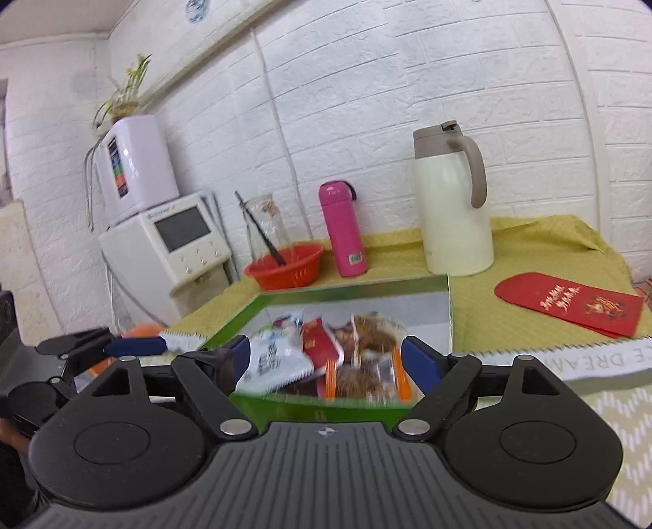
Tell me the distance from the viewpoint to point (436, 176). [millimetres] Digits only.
459

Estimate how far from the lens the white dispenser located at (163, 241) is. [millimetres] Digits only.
704

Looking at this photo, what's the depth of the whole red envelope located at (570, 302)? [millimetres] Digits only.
299

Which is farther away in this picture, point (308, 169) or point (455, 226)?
point (308, 169)

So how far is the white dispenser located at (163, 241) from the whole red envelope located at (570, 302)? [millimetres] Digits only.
851

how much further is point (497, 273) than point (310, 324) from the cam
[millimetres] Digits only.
108

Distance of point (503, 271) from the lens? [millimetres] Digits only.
453

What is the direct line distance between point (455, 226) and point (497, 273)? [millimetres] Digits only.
109

